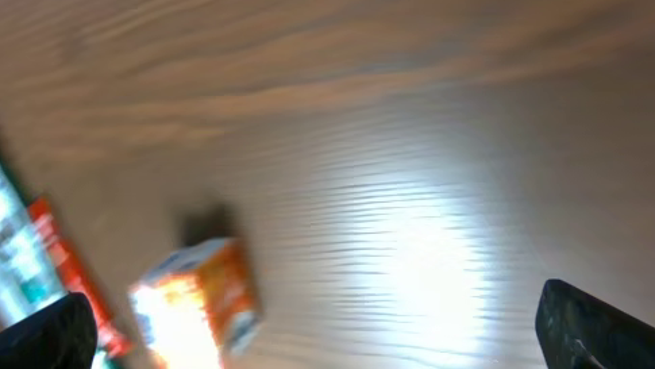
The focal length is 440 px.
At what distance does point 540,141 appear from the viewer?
0.697 ft

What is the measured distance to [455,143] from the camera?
0.227 m

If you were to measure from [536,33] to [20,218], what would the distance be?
418 millimetres

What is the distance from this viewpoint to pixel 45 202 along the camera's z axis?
1.201 feet

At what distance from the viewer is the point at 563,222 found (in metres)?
0.223

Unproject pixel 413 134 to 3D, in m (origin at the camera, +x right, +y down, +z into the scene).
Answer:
(0.045, -0.027, 0.233)

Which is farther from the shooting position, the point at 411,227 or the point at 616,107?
the point at 411,227

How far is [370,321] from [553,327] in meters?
0.206

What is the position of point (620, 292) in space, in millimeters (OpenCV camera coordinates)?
(146, 54, 226)

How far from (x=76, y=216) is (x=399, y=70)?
294 millimetres

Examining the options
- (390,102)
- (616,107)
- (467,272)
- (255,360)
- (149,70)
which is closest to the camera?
(616,107)

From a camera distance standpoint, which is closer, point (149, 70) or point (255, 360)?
point (149, 70)

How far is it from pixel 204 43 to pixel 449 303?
0.211m

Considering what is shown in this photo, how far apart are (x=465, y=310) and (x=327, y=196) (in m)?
0.103

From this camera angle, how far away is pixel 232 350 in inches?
11.59

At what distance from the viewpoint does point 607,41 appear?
0.188m

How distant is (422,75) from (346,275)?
5.23 inches

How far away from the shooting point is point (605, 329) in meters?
0.077

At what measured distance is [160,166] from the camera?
0.304m

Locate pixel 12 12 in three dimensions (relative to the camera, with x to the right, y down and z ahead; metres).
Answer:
(-0.230, -0.125, 0.301)

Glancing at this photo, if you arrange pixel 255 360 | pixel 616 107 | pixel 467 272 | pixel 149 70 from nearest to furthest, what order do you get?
pixel 616 107 → pixel 467 272 → pixel 149 70 → pixel 255 360

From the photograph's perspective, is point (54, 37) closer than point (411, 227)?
No

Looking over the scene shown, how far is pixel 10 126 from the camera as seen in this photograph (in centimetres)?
34.6
